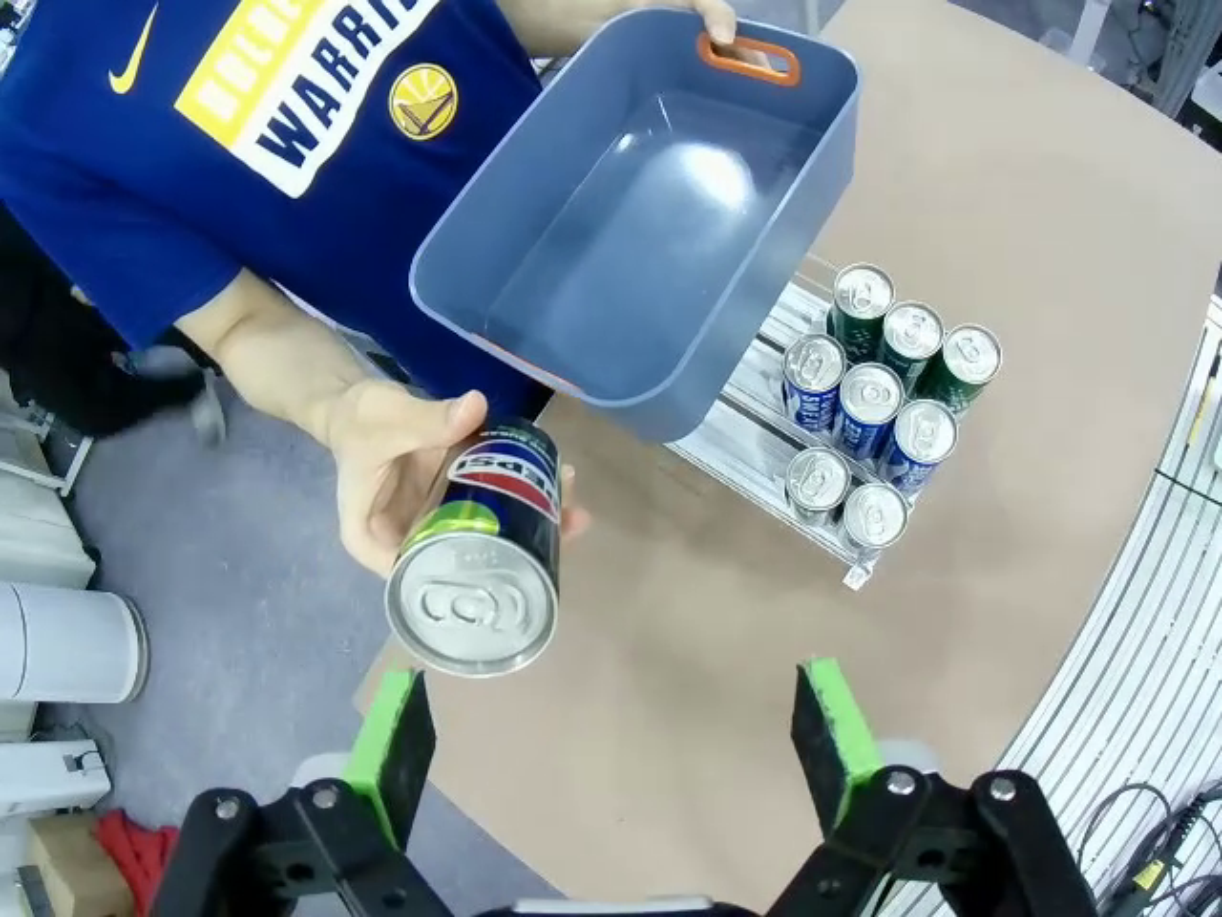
Give your best guess for how wide the Pepsi can at (812, 358) is. I need it in inches.
=> Approximately 1.8 inches
